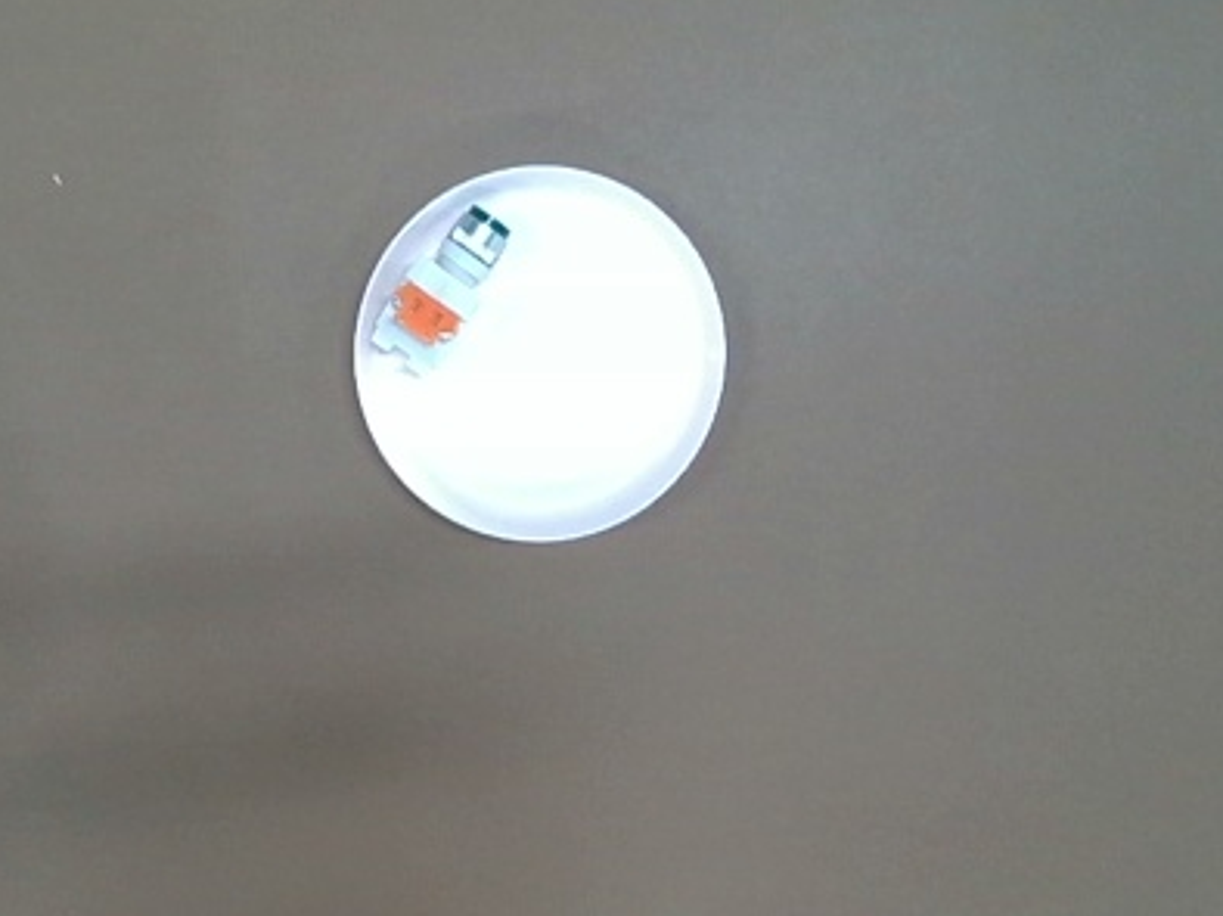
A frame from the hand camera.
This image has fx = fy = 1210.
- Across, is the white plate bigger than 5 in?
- Yes.
